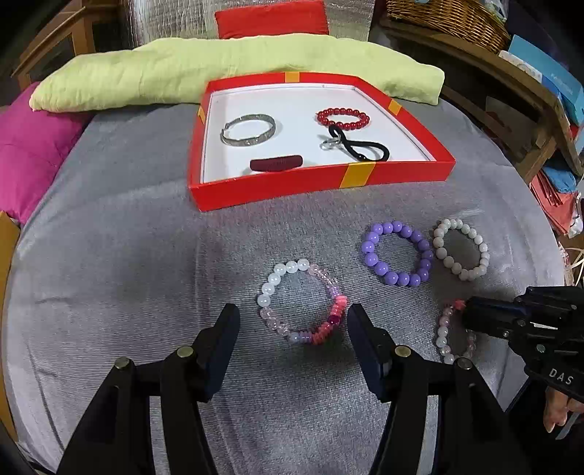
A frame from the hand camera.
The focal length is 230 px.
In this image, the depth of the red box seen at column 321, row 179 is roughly 7 inches.
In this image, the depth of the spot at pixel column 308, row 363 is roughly 5 inches.
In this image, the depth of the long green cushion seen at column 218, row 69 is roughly 10 inches.
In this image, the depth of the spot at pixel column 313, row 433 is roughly 4 inches.
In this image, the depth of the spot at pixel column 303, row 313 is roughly 5 inches.
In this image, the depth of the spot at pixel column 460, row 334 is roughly 5 inches.
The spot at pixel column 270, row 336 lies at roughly 5 inches from the camera.
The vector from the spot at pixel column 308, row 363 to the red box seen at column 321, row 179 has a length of 5 inches.
